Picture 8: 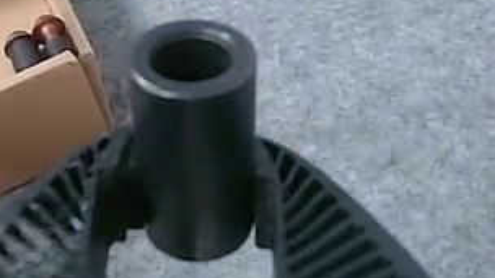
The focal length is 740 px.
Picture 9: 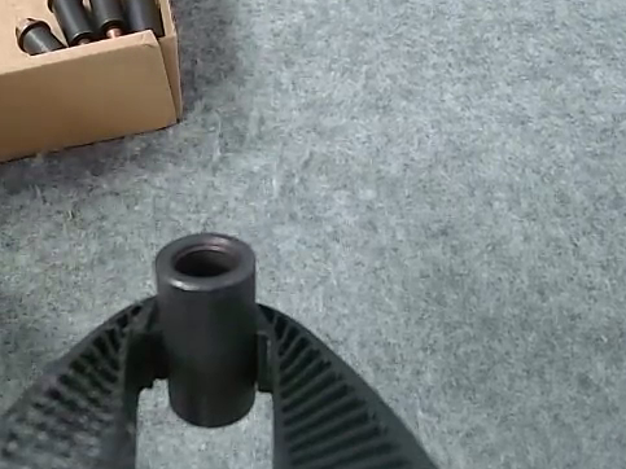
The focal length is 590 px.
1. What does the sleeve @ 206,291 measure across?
2.0 centimetres.
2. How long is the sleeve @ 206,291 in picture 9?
4.2 centimetres.
